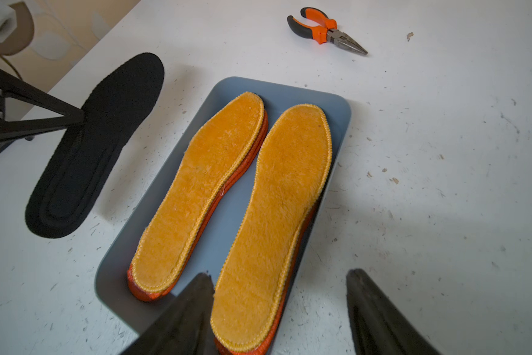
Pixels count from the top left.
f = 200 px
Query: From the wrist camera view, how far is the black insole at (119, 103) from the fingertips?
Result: 31 centimetres away.
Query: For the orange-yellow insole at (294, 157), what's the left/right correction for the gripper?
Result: Just about 2 centimetres to the right.
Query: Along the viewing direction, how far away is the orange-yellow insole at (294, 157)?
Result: 22 centimetres.
